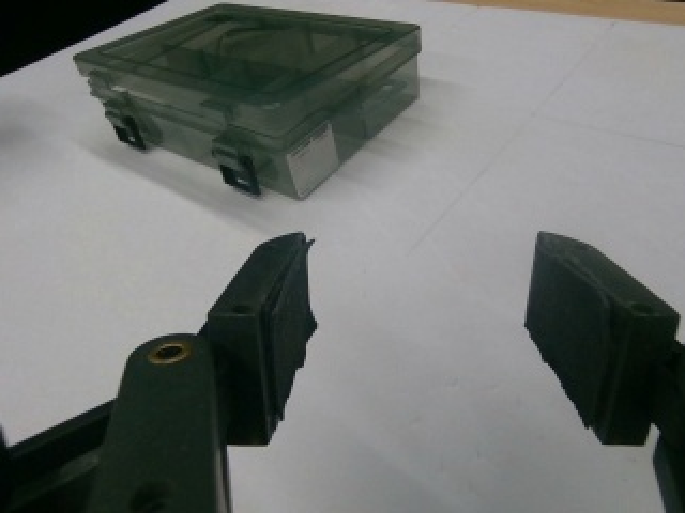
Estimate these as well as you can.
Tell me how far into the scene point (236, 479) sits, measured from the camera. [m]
Looks like 0.163 m.

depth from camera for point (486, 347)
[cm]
Maybe 17.7 cm.

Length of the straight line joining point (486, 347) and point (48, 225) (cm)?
I get 26.7 cm.

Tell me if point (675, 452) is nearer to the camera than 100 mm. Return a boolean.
true

